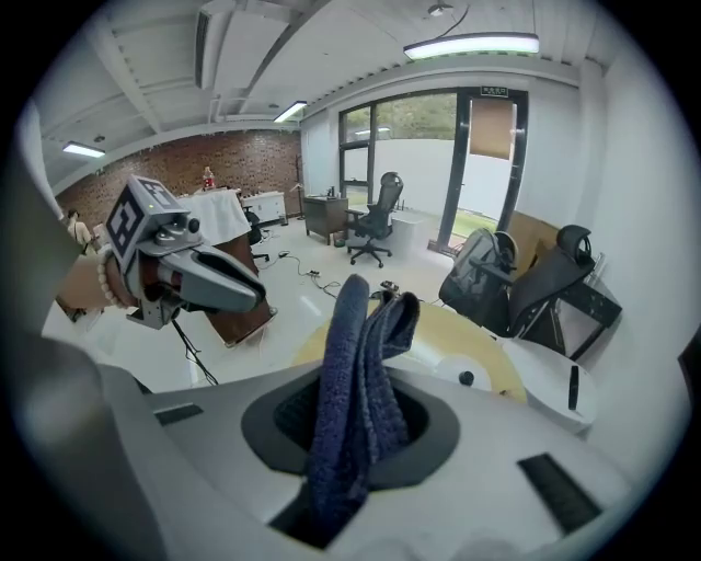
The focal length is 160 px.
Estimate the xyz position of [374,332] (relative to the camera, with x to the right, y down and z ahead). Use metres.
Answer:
(0.013, 0.033, 0.092)

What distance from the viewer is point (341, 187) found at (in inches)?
144.32

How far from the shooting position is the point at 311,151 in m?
3.467

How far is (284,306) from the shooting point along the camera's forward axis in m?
1.503

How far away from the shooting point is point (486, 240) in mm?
731

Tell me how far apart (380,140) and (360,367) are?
3.599 m

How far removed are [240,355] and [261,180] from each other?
4.147 metres

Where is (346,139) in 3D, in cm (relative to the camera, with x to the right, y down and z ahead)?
(-12.1, -300.7, 300.9)

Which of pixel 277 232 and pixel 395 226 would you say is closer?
pixel 395 226

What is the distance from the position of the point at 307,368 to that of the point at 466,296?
1.022 metres

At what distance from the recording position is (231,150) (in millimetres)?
2733

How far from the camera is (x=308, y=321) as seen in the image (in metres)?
1.364

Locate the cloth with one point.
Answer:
(357, 379)

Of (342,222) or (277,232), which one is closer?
(342,222)

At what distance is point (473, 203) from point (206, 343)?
346.9 cm

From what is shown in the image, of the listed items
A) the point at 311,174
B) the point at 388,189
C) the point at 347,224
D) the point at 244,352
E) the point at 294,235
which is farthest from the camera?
the point at 311,174

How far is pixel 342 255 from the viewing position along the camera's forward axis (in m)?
2.424

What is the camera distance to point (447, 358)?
1.146 ft
